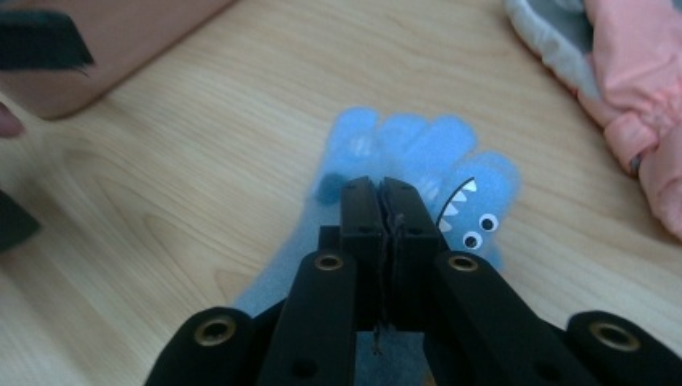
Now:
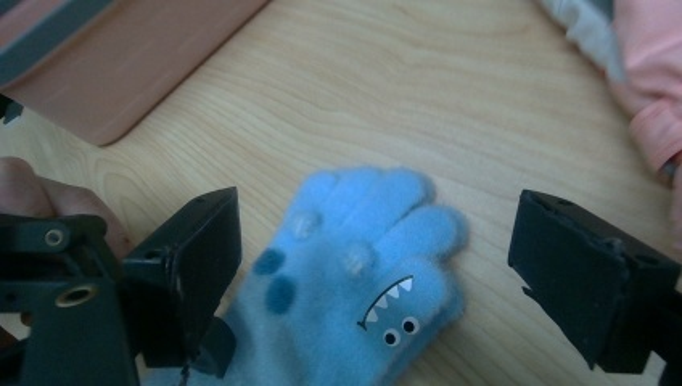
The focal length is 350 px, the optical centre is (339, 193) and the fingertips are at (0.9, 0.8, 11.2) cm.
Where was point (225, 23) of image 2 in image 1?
[209, 4]
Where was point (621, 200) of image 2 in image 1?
[599, 184]
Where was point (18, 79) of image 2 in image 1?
out of view
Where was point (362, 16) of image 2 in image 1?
[358, 21]
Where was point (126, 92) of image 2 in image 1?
[96, 60]
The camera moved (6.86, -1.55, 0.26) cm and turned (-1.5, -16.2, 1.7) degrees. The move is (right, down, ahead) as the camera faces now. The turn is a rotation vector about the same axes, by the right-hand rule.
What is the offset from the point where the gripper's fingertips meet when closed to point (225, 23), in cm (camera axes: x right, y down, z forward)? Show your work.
In image 1: (209, 4)
Lens distortion: small
With the camera's turn undone = (209, 4) rotated by (1.5, 16.2, -1.7) degrees = (307, 7)
Shift in x = 307 - 225 = 82 px
Pixels from centre = 307 - 339 = -32 px
Depth = (focal length * move right - pixels from centre * move ahead) / shift = (350 * 6.86 - (-32) * 0.26) / 82 = (2401 - (-8.32)) / 82 = 2409.32 / 82 = 29.4 cm
Right of the camera: about -9.6 cm
Down from the camera: about -14.5 cm
Offset = (right, down, depth) - fingertips = (-9.6, -14.5, 29.4) - (0.9, 0.8, 11.2) = (-10.5, -15.3, 18.2) cm
Is that point where the fingertips would close? no
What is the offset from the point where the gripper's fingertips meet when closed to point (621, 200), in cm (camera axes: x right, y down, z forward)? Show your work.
In image 1: (599, 184)
Lens distortion: small
With the camera's turn undone = (599, 184) rotated by (1.5, 16.2, -1.7) degrees = (800, 158)
Shift in x = 800 - 621 = 179 px
Pixels from centre = 800 - 339 = 461 px
Depth = (focal length * move right - pixels from centre * move ahead) / shift = (350 * 6.86 - 461 * 0.26) / 179 = (2401 - 119.86) / 179 = 2281.14 / 179 = 12.7 cm
Right of the camera: about 10.4 cm
Down from the camera: about 0.2 cm
Offset = (right, down, depth) - fingertips = (10.4, 0.2, 12.7) - (0.9, 0.8, 11.2) = (9.5, -0.6, 1.5) cm
Is that point where the fingertips would close? no
